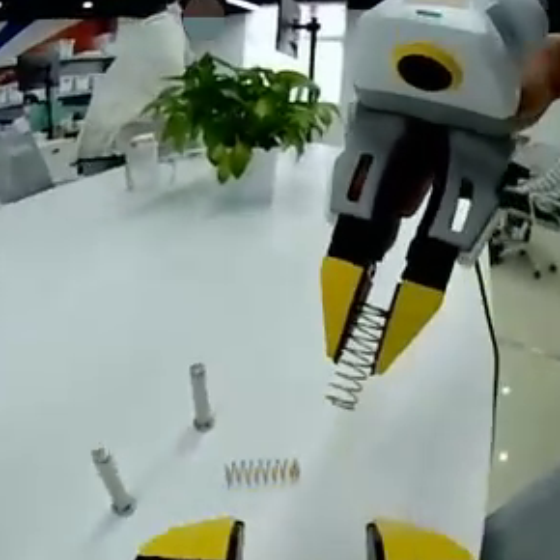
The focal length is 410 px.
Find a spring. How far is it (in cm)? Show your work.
Position in the image: (242, 472)
Endpoints: (226, 474), (299, 470)
Apparent size = √((299 − 226)² + (474 − 470)²) = 73 px
True size ≈ 5.3 cm
Depth = focal length × true size ÷ apparent size = 410 × 5.3 ÷ 73 = 29.8 cm
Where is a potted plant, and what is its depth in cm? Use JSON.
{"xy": [248, 114], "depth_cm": 70.7}
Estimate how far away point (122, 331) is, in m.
0.42
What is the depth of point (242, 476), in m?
0.28
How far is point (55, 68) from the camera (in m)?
2.69
